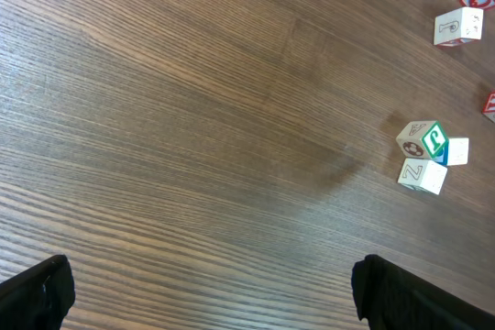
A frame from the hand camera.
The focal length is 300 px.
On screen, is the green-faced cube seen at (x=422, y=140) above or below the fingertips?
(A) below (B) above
B
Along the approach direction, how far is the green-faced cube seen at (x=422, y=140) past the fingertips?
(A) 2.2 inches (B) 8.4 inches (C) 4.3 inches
B
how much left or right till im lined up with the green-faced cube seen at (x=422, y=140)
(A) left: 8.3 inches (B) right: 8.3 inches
B
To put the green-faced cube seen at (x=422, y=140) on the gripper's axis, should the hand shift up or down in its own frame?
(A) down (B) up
A
